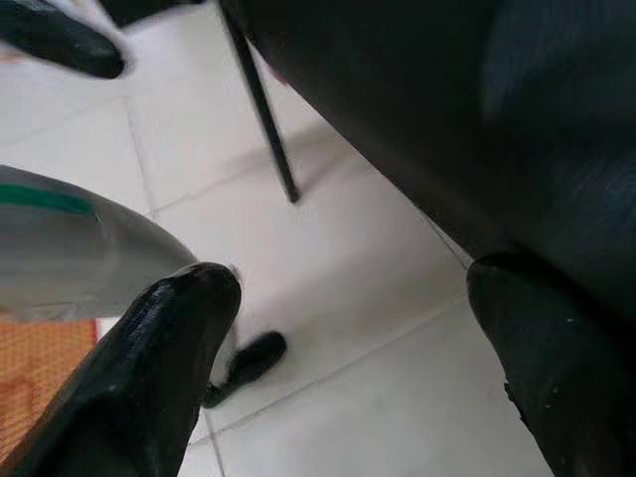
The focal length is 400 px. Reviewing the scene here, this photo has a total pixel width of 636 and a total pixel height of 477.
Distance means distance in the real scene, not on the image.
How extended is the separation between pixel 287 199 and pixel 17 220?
695 mm

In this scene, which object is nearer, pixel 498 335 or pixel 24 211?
pixel 498 335

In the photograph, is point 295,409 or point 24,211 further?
point 295,409

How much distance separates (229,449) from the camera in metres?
0.656

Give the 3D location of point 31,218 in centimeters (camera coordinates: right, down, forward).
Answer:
(-16.3, -0.9, 22.7)

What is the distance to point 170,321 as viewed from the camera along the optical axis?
0.070 m

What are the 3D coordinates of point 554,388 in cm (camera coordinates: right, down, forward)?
(4.0, 2.6, 6.8)

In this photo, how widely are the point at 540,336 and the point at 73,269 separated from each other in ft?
0.908

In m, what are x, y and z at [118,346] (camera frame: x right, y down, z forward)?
(-0.032, 0.018, 0.063)

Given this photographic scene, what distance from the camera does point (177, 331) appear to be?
0.071 m

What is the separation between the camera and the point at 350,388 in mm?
693

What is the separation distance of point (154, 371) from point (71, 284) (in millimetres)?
249

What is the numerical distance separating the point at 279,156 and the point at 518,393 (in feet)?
2.493

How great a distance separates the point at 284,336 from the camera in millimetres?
754

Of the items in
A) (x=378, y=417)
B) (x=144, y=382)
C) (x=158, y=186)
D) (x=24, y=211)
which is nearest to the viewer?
(x=144, y=382)

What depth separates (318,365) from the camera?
0.719 m

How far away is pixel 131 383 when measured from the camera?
59mm

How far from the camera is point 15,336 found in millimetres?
817

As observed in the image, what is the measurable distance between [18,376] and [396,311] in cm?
73.6

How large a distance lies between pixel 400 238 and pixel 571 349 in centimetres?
78.4

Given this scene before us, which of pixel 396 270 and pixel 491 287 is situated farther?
pixel 396 270

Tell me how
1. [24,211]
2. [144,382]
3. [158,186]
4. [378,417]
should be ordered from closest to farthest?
[144,382] < [24,211] < [378,417] < [158,186]

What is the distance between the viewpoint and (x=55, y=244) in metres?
0.244
